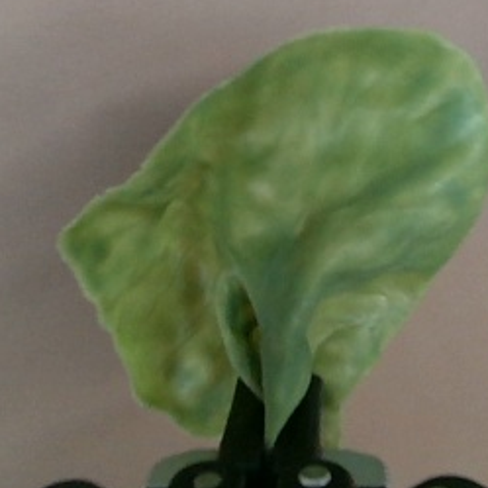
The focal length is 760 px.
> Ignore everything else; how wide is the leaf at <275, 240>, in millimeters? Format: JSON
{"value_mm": 60}
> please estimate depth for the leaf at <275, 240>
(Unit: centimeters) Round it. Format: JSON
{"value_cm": 15}
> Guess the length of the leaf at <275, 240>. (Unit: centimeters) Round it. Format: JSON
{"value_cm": 9}
